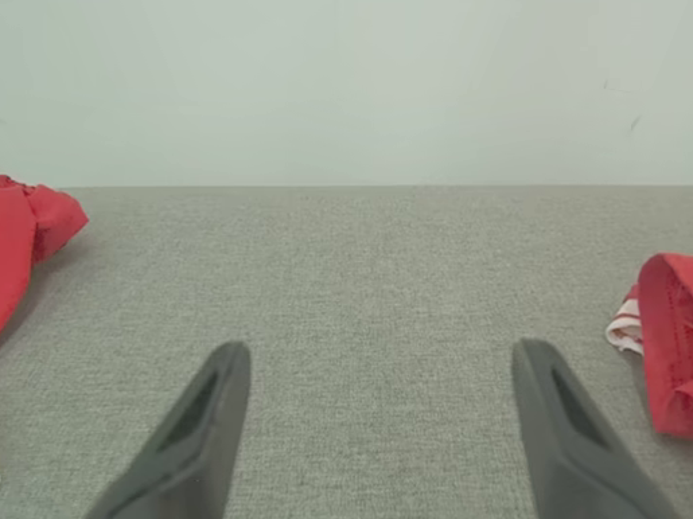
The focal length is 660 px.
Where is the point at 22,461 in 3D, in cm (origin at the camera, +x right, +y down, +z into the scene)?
(-11.5, 7.1, 22.5)

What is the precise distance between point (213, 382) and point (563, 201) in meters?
0.37

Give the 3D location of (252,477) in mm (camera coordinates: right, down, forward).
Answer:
(-32, 74, 214)

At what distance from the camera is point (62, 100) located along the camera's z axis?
1.969 ft

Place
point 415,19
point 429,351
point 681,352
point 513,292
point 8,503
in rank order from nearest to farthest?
point 8,503 → point 681,352 → point 429,351 → point 513,292 → point 415,19

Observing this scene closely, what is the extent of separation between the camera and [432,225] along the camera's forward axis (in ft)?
1.27

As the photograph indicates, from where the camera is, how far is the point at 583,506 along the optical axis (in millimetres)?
75

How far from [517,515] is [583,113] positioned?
0.49 m

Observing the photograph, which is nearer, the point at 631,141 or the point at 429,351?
the point at 429,351

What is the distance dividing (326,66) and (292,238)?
0.27 meters

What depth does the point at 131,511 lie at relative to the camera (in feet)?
0.24

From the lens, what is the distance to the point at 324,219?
39.9 cm

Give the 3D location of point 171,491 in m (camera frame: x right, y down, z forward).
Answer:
(-0.021, 0.028, 0.076)

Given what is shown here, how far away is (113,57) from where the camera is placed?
23.07 inches

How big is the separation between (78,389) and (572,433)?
0.22m

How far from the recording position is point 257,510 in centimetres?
20.3

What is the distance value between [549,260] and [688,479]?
0.15 m

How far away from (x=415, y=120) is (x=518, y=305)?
0.34 m

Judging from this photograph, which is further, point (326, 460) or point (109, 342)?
point (109, 342)

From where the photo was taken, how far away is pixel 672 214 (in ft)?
1.31

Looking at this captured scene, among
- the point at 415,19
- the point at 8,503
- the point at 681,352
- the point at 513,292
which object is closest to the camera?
the point at 8,503

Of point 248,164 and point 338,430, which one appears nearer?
point 338,430

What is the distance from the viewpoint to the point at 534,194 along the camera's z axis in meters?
0.44
